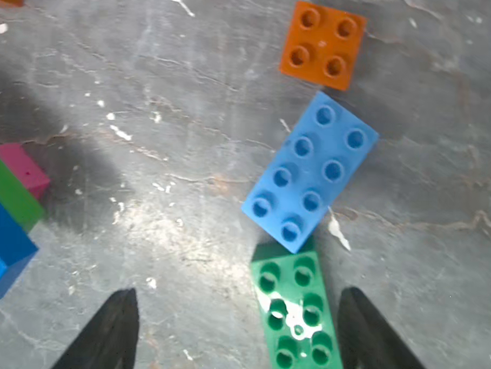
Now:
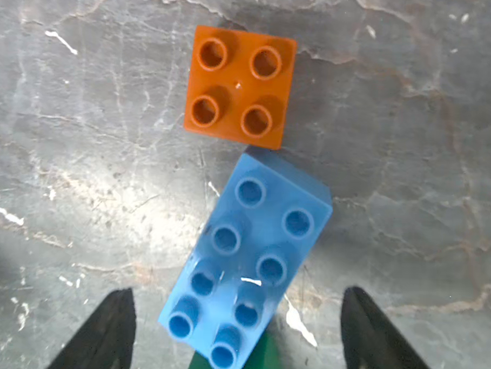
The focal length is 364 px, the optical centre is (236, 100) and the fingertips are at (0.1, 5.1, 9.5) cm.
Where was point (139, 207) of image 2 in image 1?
[224, 134]
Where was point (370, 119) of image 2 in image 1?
[406, 84]
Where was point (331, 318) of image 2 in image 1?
[363, 229]
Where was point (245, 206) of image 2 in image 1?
[319, 125]
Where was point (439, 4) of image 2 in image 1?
[462, 9]
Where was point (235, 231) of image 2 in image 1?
[310, 142]
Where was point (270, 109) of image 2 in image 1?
[345, 60]
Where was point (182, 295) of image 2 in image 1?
[264, 186]
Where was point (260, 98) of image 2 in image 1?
[338, 52]
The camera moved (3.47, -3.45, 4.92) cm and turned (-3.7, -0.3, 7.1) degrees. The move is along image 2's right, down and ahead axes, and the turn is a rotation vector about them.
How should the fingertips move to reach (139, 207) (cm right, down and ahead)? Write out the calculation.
In image 1: (224, 134)
Lens distortion: small
Corrected for the turn = (224, 134) rotated by (3.7, 0.3, -7.1) degrees = (229, 112)
Disparity in y = 112 - 207 = -95 px
Pixels from centre = 112 - 100 = 12 px
Depth = (focal length × move down - pixels from centre × move ahead) / disparity = (364 × (-3.45) - 12 × 4.92) / (-95) = (-1255.8 - 59.04) / (-95) = -1314.84 / (-95) = 13.8 cm
Right of the camera ≈ -3.7 cm
Down from the camera ≈ 3.8 cm
From the fingertips = (right, down, depth) - fingertips = (-3.7, 3.8, 13.8) - (0.1, 5.1, 9.5) = (-3.8, -1.3, 4.3) cm
Is that point where the fingertips would close? no
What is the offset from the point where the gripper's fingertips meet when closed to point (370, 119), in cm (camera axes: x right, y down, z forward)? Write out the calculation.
In image 1: (406, 84)
Lens distortion: small
Corrected for the turn = (406, 84) rotated by (3.7, 0.3, -7.1) degrees = (405, 39)
Disparity in y = 39 - 119 = -80 px
Pixels from centre = 39 - 100 = -61 px
Depth = (focal length × move down - pixels from centre × move ahead) / disparity = (364 × (-3.45) - (-61) × 4.92) / (-80) = (-1255.8 - (-300.12)) / (-80) = -955.68 / (-80) = 11.9 cm
Right of the camera = (x - centre x) × depth / focal length = (370 - 236) × 11.9 / 364 = 4.4 cm
Down from the camera = (y - centre y) × depth / focal length = (119 - 100) × 11.9 / 364 = 0.6 cm
From the fingertips = (right, down, depth) - fingertips = (4.4, 0.6, 11.9) - (0.1, 5.1, 9.5) = (4.3, -4.5, 2.4) cm
Is that point where the fingertips would close? no
